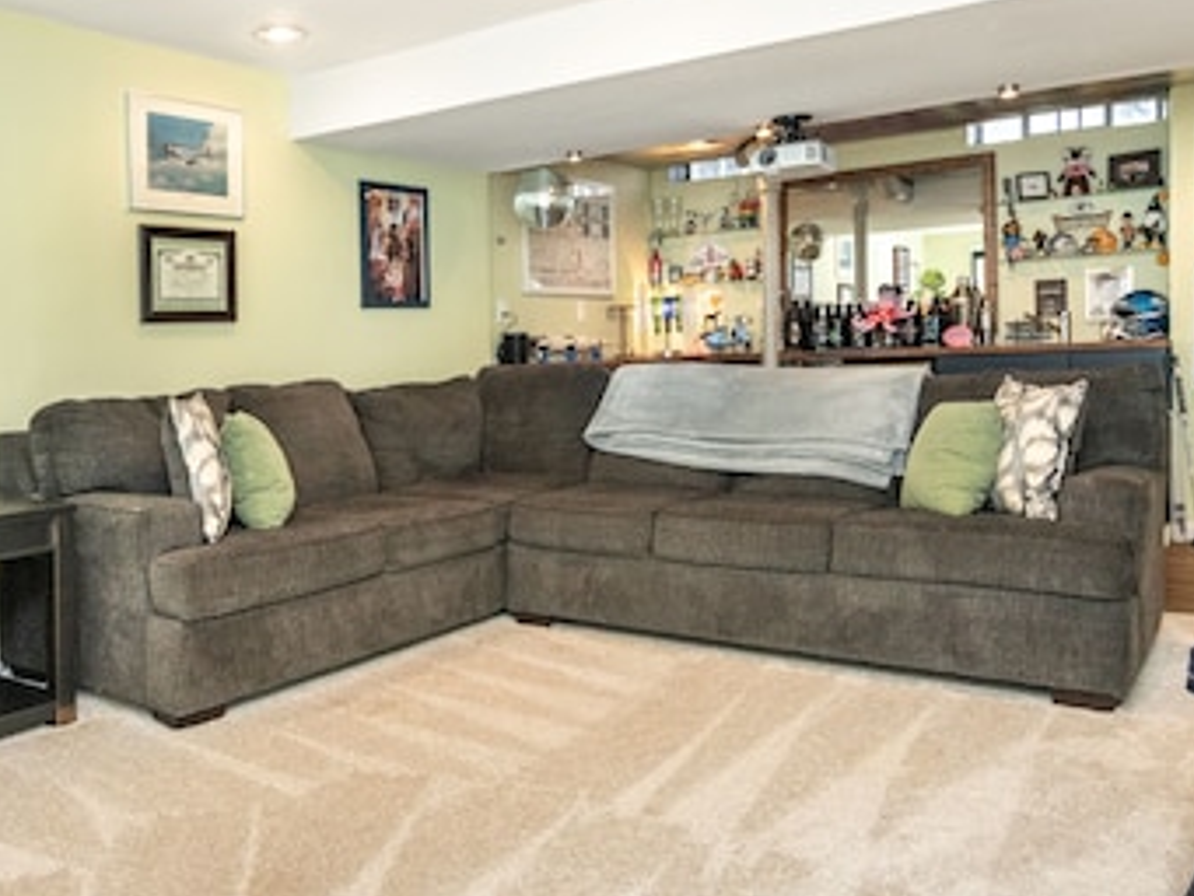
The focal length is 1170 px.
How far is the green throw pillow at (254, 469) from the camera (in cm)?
361.1
